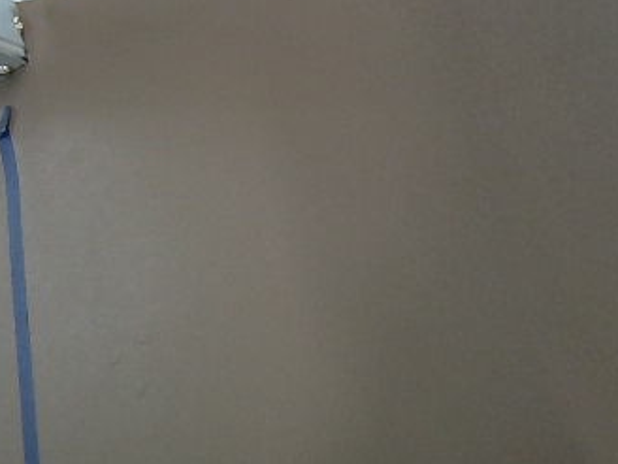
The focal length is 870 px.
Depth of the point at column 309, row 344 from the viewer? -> about 12.5 inches
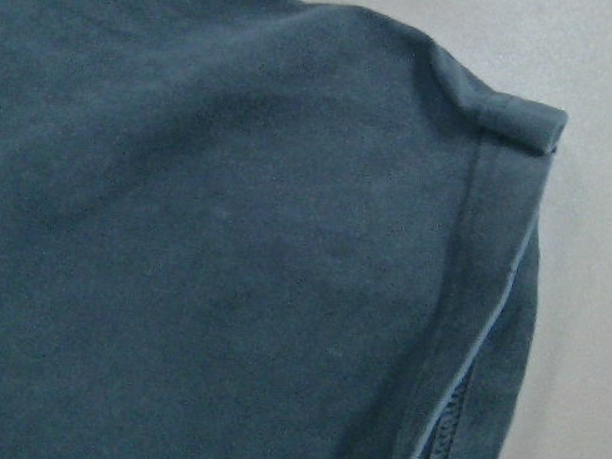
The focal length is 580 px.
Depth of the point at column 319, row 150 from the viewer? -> about 7.1 inches
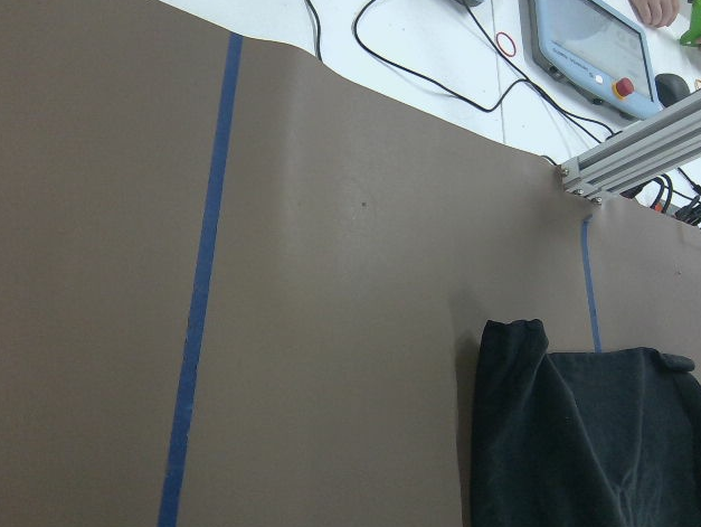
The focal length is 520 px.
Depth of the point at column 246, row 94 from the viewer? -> about 15.5 inches
